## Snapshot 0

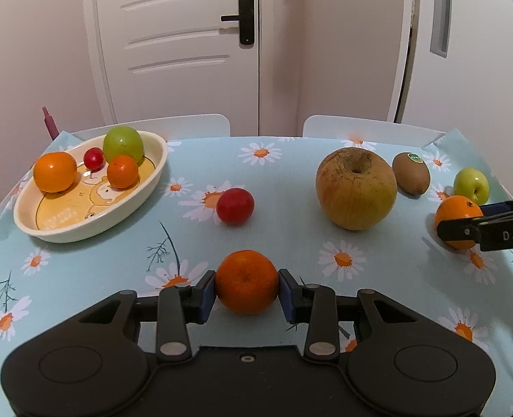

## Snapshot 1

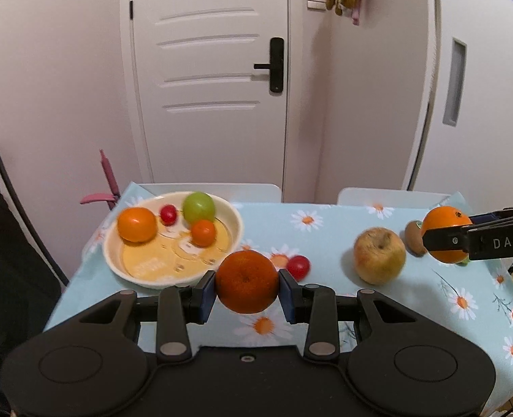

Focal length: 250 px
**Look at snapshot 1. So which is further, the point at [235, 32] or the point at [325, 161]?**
The point at [325, 161]

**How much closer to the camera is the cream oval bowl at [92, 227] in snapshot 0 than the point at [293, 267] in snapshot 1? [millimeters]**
118 mm

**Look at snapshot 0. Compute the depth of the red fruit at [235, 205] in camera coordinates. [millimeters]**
206 mm

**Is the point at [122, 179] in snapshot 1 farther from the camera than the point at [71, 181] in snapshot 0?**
Yep

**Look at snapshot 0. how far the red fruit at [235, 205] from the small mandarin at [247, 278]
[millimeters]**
87 mm

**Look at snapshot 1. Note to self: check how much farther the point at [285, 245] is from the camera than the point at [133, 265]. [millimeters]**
55 mm

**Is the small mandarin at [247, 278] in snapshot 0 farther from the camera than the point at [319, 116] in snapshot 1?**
Nope

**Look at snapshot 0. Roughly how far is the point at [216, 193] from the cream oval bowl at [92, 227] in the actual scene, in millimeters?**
124 mm

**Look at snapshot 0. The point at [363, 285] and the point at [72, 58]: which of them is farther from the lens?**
The point at [72, 58]

